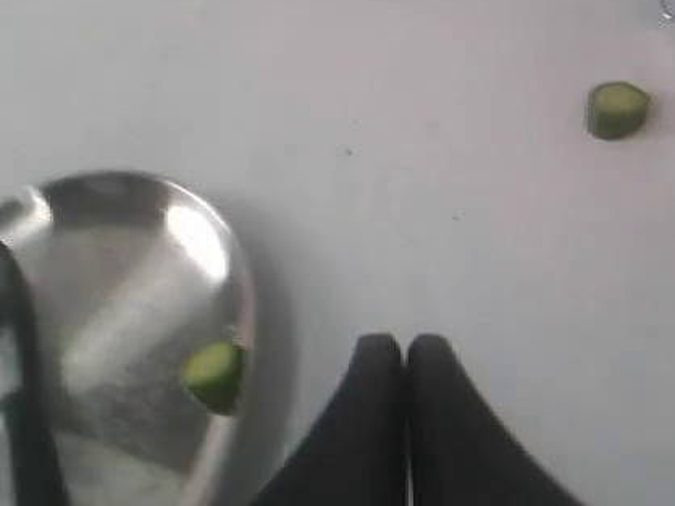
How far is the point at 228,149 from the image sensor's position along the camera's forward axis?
438 millimetres

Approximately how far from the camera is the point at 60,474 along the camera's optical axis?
13.37 inches

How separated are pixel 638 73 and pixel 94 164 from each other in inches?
11.86

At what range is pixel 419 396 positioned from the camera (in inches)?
3.85

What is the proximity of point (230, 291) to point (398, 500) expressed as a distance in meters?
0.277

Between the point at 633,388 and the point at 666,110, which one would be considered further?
the point at 666,110

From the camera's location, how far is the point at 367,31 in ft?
1.542

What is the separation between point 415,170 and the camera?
1.277 ft

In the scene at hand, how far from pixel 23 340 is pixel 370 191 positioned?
17.6 centimetres

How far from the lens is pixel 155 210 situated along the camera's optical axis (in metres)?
0.418

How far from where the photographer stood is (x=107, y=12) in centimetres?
57.3

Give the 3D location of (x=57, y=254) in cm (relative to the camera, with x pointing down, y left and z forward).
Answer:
(0.0, 14.4, 42.6)

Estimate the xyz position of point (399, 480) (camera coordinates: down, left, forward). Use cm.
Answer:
(2.8, -0.8, 10.2)

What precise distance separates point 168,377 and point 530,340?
15.6 centimetres

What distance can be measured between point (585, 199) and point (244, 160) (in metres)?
0.181

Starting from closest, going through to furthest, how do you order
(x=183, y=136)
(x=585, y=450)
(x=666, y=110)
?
(x=585, y=450)
(x=666, y=110)
(x=183, y=136)

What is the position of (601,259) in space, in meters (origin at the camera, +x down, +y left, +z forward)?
(0.003, -0.109, 0.325)

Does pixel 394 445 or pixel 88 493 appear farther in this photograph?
pixel 88 493

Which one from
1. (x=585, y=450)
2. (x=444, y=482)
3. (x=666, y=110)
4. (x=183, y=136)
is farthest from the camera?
(x=183, y=136)

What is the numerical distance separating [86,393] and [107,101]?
211 millimetres

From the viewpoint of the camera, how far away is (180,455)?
333mm

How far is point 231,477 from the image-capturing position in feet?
1.056

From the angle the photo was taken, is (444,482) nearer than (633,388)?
Yes
